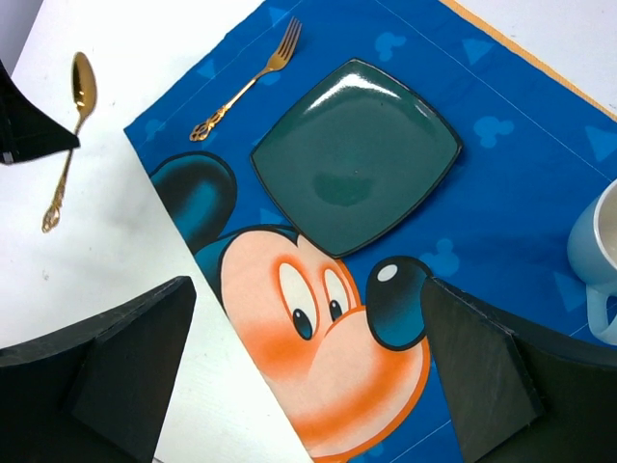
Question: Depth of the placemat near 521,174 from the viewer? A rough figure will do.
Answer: Around 35 centimetres.

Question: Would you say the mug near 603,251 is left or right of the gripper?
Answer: right

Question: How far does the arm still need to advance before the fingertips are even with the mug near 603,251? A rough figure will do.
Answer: Roughly 6 centimetres.

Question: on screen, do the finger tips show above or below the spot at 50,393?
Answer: The finger tips appear above the spot at 50,393 in the photo.

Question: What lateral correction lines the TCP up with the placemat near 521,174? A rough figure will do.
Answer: That's 20 centimetres to the right.

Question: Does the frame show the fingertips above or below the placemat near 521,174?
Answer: In the frame, the fingertips are below the placemat near 521,174.

